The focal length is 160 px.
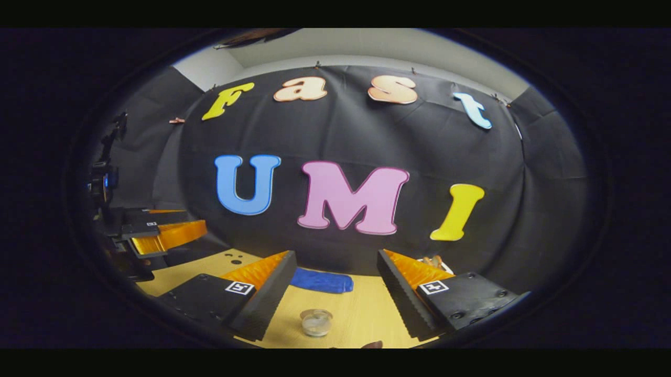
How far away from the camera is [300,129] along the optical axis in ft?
1.90

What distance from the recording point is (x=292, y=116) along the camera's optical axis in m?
0.57

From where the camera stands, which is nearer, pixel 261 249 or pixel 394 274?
pixel 394 274

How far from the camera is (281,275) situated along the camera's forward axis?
100 mm

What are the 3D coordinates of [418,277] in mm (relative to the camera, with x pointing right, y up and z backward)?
(57, -60, -85)

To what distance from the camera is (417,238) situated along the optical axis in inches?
23.21

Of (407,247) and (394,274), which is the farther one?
(407,247)

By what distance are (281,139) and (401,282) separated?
2.246ft

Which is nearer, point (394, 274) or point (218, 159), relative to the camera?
point (394, 274)

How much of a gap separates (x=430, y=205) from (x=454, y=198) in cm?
13.2

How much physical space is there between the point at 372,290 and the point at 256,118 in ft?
3.49

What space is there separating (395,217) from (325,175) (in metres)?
0.32

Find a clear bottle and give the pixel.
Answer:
(316, 321)

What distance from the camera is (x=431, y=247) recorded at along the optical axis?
0.59 m

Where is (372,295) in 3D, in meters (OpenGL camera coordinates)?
(0.169, -0.488, -0.578)

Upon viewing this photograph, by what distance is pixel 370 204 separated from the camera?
578mm

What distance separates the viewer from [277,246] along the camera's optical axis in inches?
27.66

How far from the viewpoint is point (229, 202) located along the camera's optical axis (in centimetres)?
60.6
